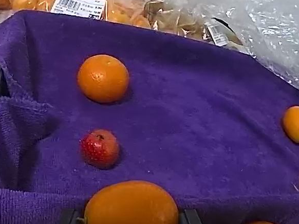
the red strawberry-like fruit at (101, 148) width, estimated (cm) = 2.4
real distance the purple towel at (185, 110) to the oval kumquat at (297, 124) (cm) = 12.0
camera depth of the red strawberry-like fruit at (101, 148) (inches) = 7.3
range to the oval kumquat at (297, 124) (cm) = 28.5
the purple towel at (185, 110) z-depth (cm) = 27.3
